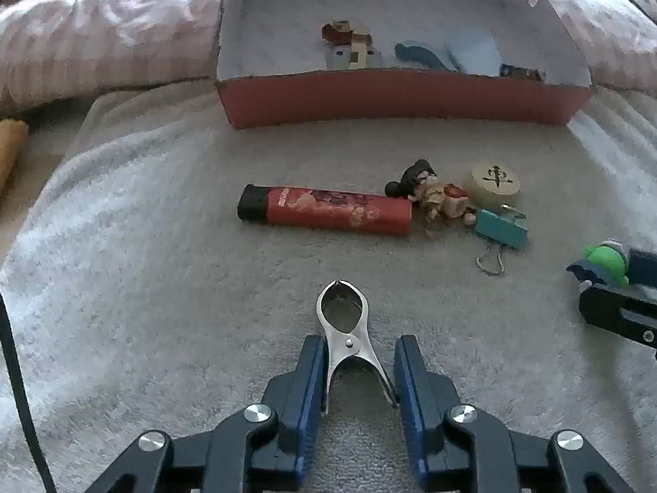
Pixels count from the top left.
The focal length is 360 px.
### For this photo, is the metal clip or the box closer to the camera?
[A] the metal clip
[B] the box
[A] the metal clip

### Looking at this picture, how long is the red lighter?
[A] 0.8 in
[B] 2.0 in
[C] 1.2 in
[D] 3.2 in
[D] 3.2 in

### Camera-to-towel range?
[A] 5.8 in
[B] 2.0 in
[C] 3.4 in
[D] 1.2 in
[A] 5.8 in

